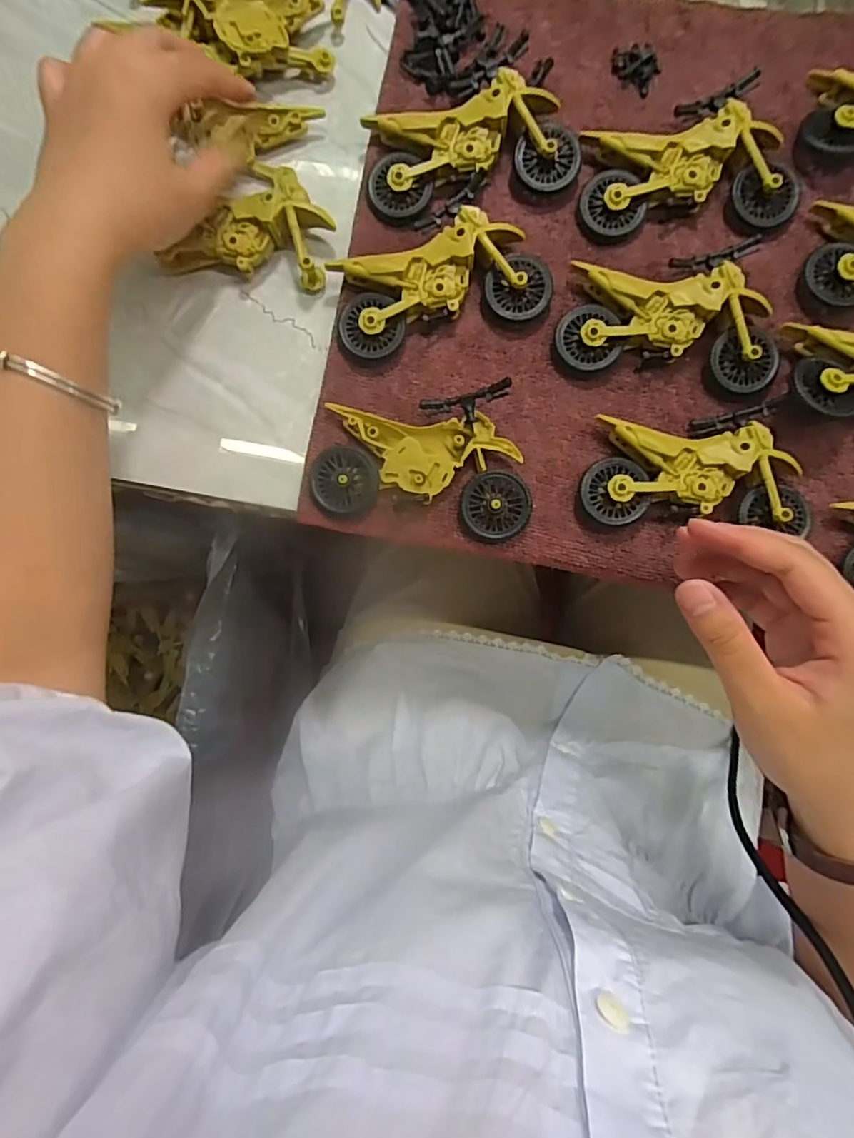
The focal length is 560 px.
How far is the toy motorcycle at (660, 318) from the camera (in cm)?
30.2
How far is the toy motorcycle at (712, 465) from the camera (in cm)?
29.8
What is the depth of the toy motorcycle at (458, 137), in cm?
30.9
